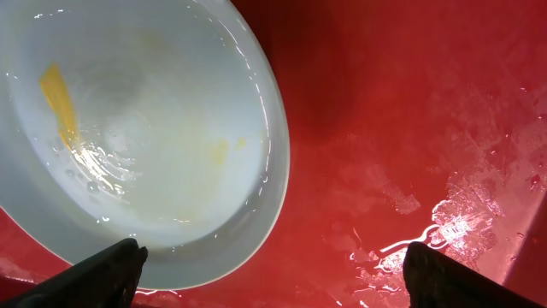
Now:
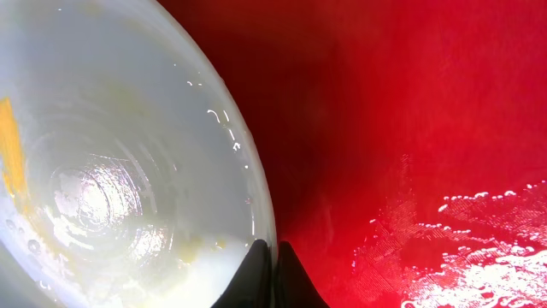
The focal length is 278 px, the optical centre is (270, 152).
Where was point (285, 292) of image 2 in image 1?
on the gripper
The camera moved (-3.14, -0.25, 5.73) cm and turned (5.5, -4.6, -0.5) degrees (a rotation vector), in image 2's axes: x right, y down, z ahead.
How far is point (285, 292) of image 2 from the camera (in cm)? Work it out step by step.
In image 1: it moves with the camera, so can't triangulate
Depth ≈ 6.1 cm
